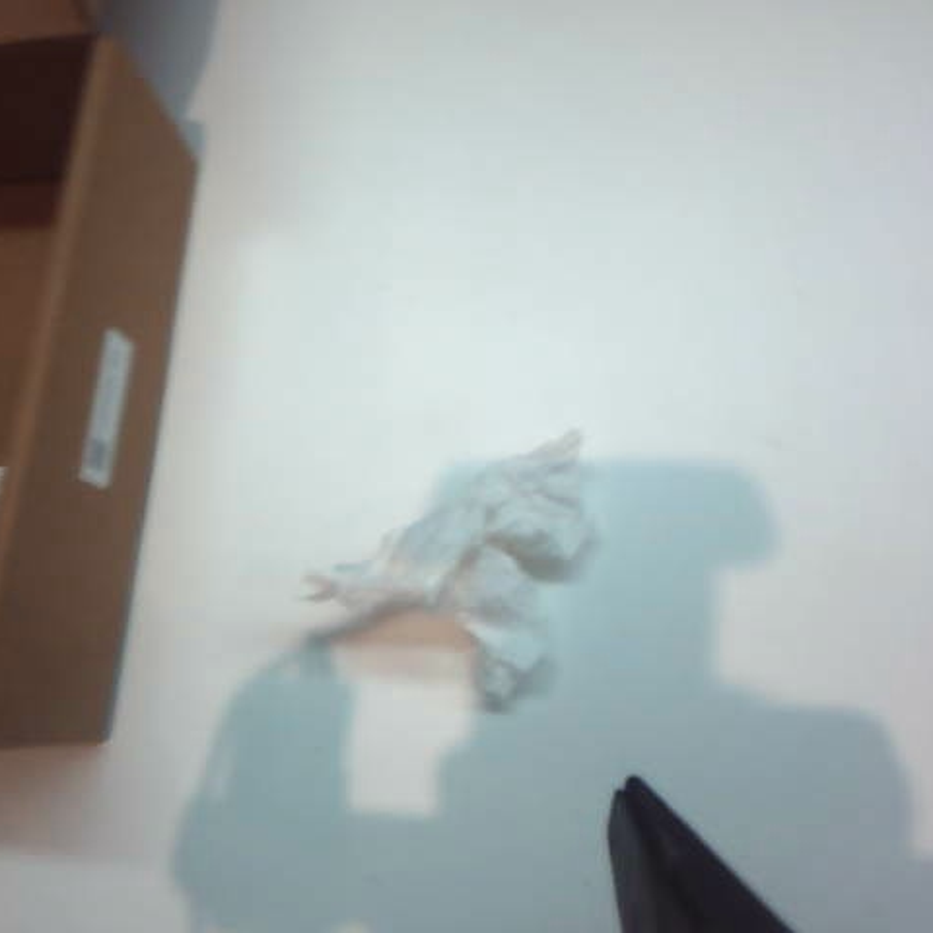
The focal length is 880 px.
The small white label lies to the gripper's left.
